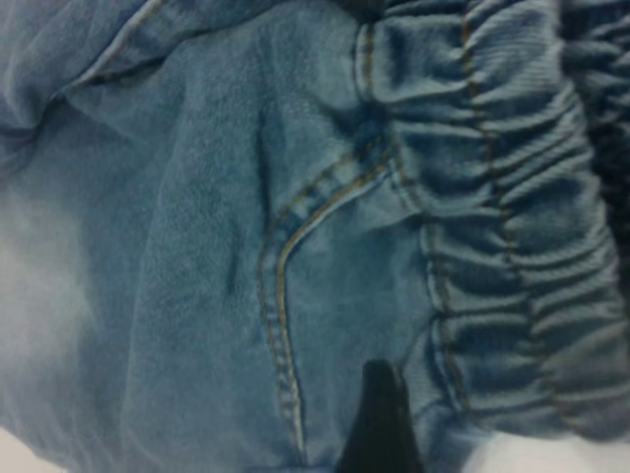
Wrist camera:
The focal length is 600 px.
<question>Which is nearest the camera out of the surface at [90, 147] and the surface at [603, 169]?
A: the surface at [603, 169] B: the surface at [90, 147]</question>
<answer>A</answer>
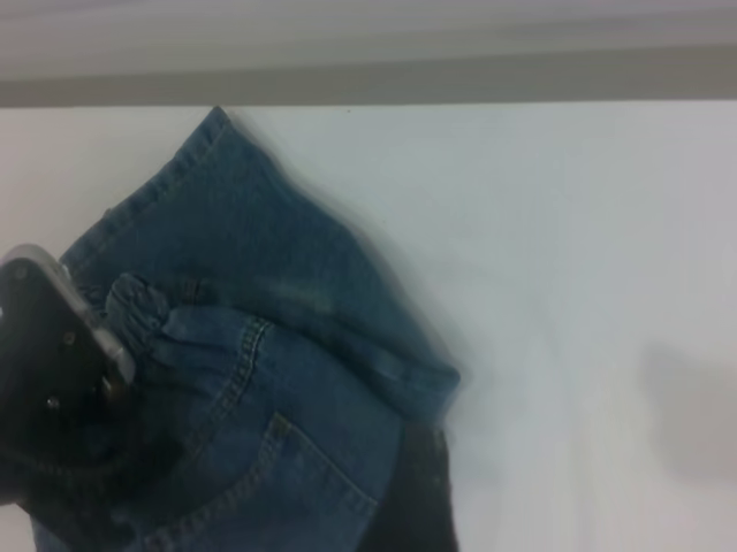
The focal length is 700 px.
<question>Which is nearest the camera out of the surface at [698, 71] and the surface at [114, 125]?
A: the surface at [114, 125] B: the surface at [698, 71]</question>
<answer>B</answer>
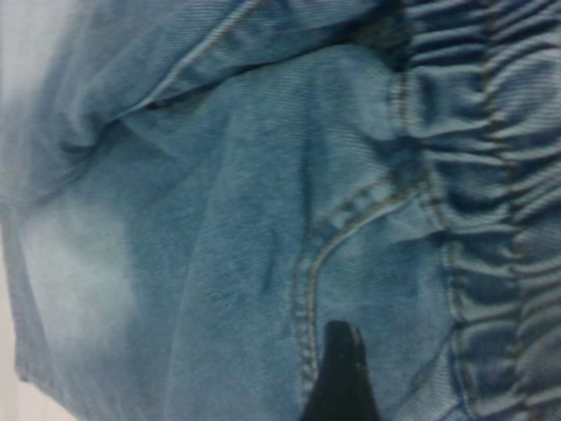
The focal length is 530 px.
<question>Which is nearest the camera out of the surface at [350, 317] and the surface at [443, 111]?
A: the surface at [350, 317] B: the surface at [443, 111]</question>
<answer>B</answer>
